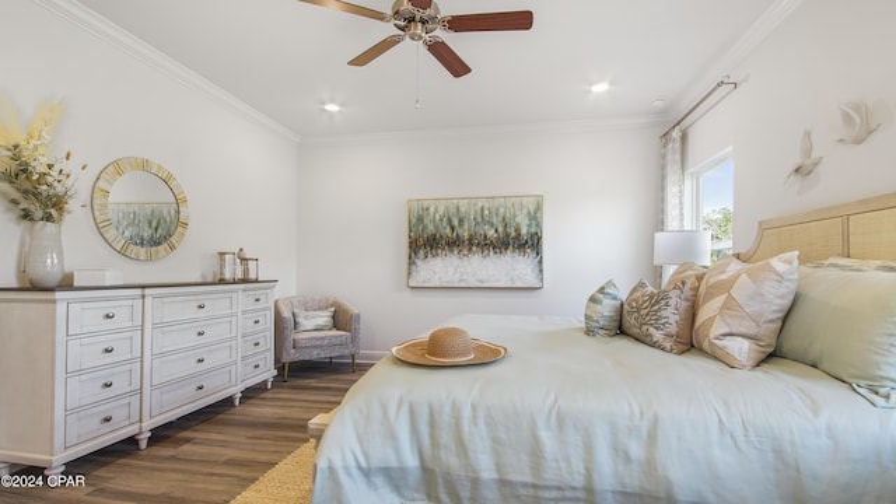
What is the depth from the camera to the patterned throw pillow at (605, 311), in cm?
219.1
